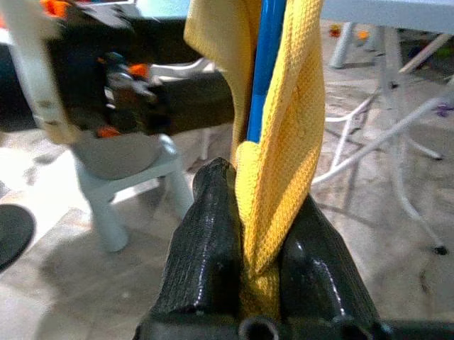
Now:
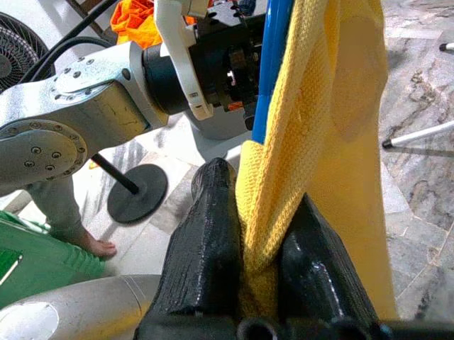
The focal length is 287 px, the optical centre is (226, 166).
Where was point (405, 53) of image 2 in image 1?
hidden
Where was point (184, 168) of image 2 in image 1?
[60, 211]
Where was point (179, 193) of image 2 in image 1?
[49, 240]
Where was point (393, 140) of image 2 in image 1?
hidden
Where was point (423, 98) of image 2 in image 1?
hidden
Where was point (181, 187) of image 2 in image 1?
[54, 233]
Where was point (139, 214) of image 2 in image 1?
out of view
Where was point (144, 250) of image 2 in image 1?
out of view
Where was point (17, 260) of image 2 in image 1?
out of view
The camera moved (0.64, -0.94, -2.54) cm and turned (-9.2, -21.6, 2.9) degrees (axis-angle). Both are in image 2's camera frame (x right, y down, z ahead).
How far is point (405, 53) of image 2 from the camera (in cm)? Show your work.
Match in image 1: hidden, so can't triangulate
Estimated depth ≈ 112.8 cm
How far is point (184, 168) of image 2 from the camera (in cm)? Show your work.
Match in image 1: (60, 211)
Lens distortion: small
Without the rotation = (60, 211) rotated by (9.2, 21.6, -2.9) degrees = (186, 166)
Disparity in x = 186 - 184 = 2 px, too small to triangulate
Estimated depth ≈ 121.3 cm
